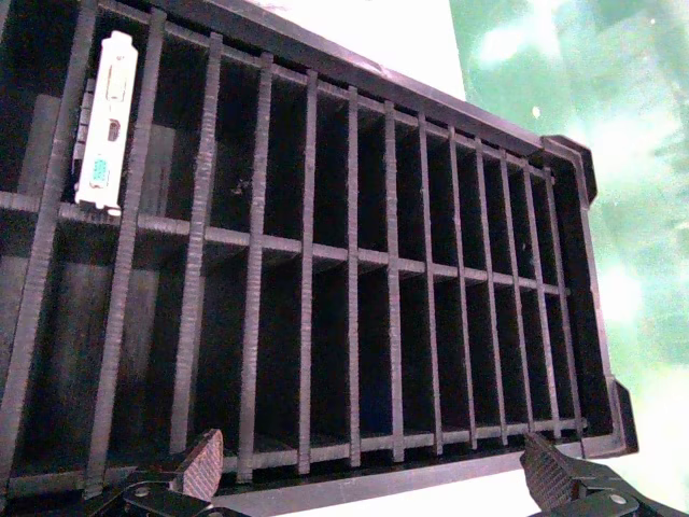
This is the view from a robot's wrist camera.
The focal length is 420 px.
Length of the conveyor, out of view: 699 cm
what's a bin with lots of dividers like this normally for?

storing parts separately in slots

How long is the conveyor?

The conveyor is 699 cm long.

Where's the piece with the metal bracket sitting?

It's in a slot of the black divided container, near the left end.

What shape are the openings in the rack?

They're long, narrow rectangles.

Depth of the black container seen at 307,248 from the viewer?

Around 0.305 m.

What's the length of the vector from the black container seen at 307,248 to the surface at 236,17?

Around 0.169 m.

